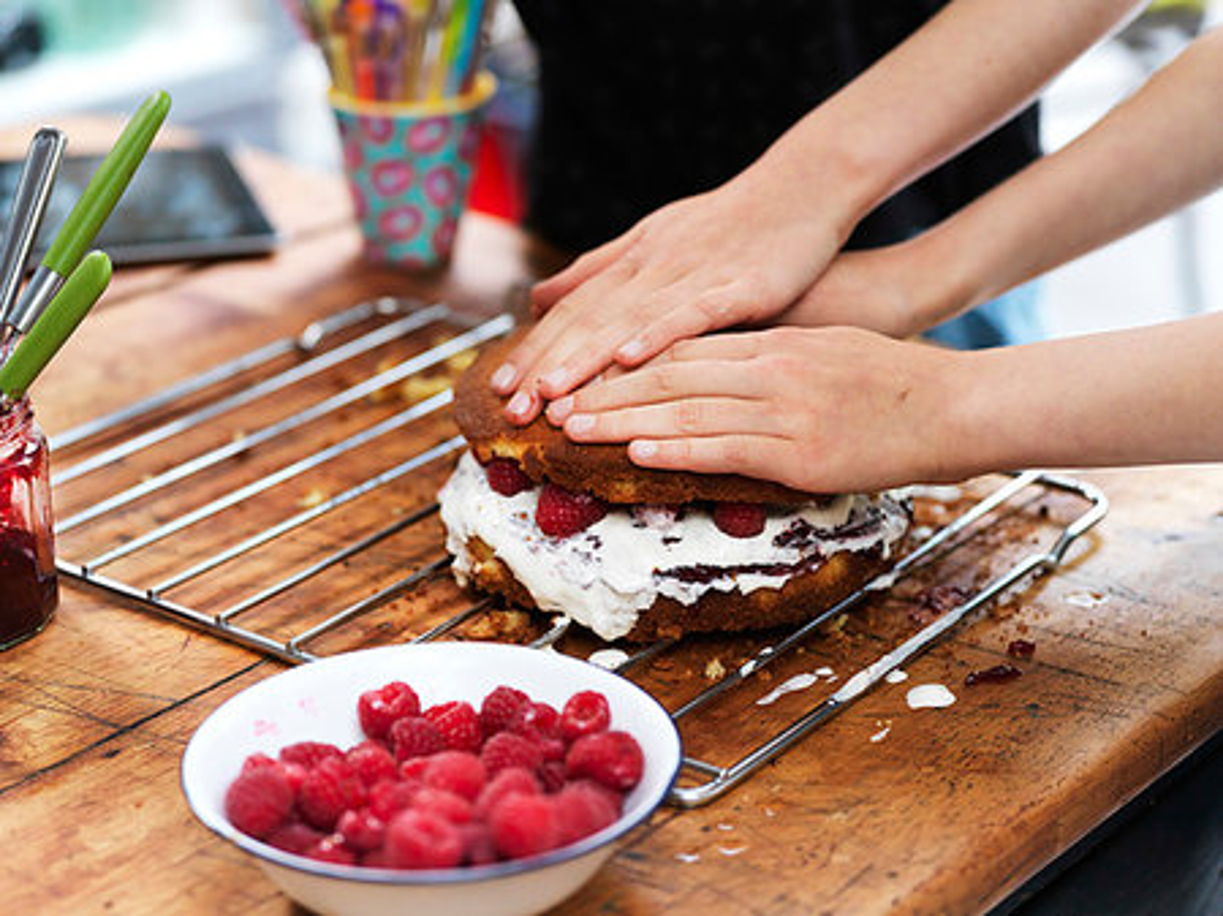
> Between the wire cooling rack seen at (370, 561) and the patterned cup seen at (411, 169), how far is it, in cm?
Around 37.8 centimetres.
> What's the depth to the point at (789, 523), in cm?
Maybe 110.5 centimetres.
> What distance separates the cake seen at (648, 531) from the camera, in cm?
That's 109.7 centimetres.
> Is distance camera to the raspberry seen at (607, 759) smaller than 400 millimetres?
No.
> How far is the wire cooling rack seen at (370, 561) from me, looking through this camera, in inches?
About 45.8 inches.
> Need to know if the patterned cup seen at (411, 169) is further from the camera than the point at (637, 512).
Yes.
